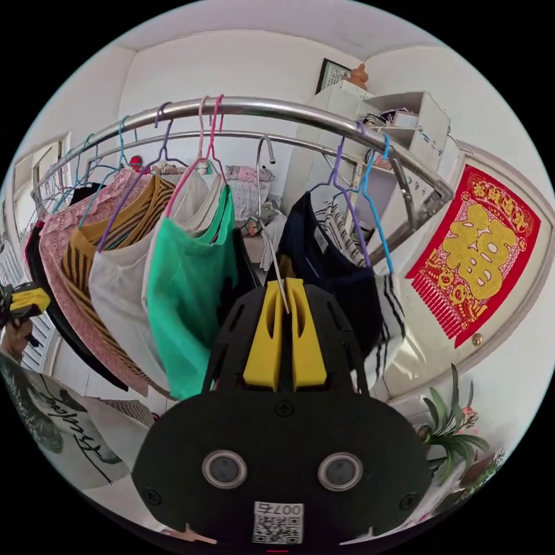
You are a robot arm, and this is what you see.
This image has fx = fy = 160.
Input: Where along the depth axis is the spot at x=363, y=398, counting from the camera? [centimeters] Answer in a sentence.
Output: I'd say 4.4 centimeters.
Input: checking depth order, the spot at x=327, y=365 or the spot at x=409, y=278 nearer the camera? Answer in a sentence.
Output: I'd say the spot at x=327, y=365.
Input: Which is the far one, the spot at x=410, y=327 or the spot at x=252, y=385? Answer in a sentence.
Output: The spot at x=410, y=327 lies farther out.
Input: how far away is the spot at x=299, y=399 from the camera in this shot
[centimeters] Answer in a sentence.
Output: The depth is 4.7 centimeters.
